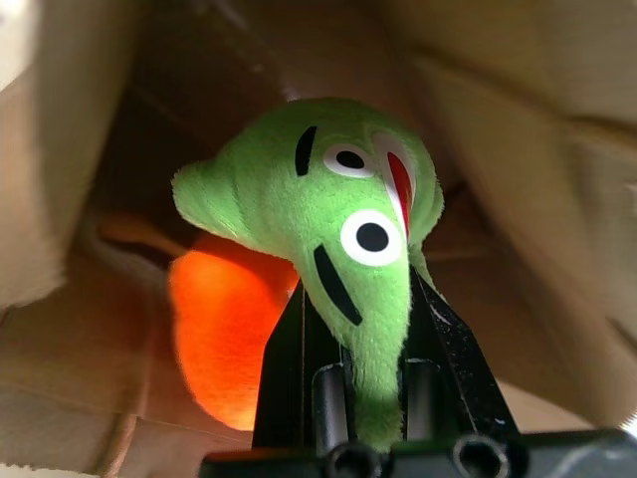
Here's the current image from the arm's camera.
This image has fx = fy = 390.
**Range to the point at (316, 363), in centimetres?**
About 6.5 cm.

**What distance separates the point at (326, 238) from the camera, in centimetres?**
7.0 cm from the camera.

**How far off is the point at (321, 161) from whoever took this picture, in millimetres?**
The depth is 78 mm.

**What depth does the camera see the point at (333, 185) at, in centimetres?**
7.4 cm from the camera.

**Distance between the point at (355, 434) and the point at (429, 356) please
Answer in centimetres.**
Just about 1.7 cm.

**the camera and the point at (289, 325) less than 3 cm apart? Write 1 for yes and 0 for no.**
0

